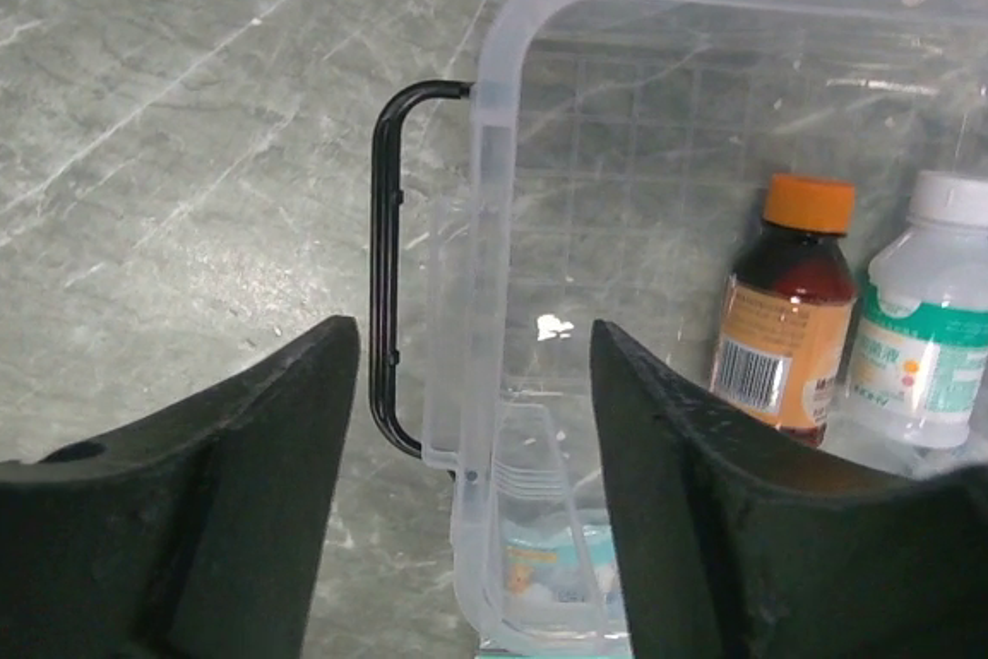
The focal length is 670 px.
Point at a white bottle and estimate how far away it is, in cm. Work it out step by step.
Pixel: (937, 291)
Endpoints: (908, 442), (959, 174)
Size in pixels = √((959 − 908)² + (442 − 174)²) = 273 px
Real size ≈ 9.9 cm
Distance from the camera = focal length × real size ÷ size in pixels = 670 × 9.9 ÷ 273 = 24.3 cm
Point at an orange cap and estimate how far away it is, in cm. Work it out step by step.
Pixel: (807, 204)
Endpoints: (805, 230), (812, 177)
Size in pixels = √((812 − 805)² + (230 − 177)²) = 53 px
Real size ≈ 1.8 cm
Distance from the camera = focal length × real size ÷ size in pixels = 670 × 1.8 ÷ 53 = 22.8 cm
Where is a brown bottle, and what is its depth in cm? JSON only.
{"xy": [793, 286], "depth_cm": 23.2}
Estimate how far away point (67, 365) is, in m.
0.27
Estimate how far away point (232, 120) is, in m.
0.25
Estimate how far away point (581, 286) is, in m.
0.27
